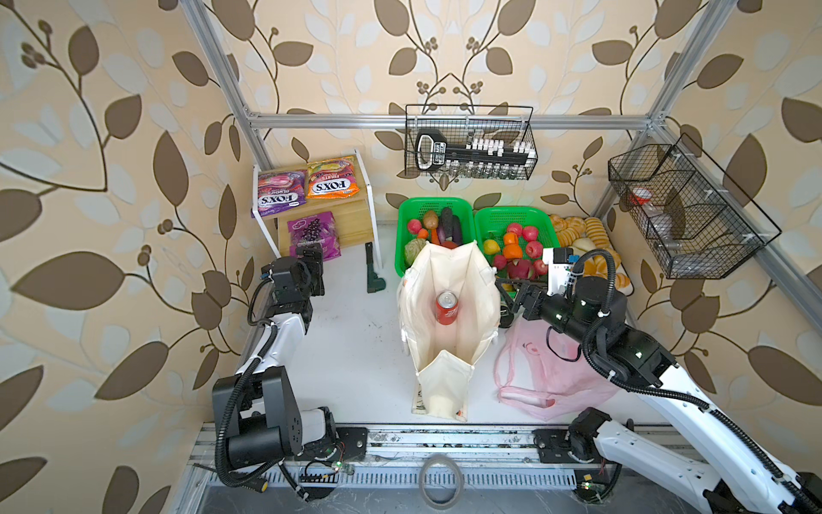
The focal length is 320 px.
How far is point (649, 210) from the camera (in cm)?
83.0
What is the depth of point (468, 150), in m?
0.844
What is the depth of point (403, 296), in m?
0.732
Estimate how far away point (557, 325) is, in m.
0.560
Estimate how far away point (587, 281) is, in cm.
50.1
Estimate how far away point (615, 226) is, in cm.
115.9
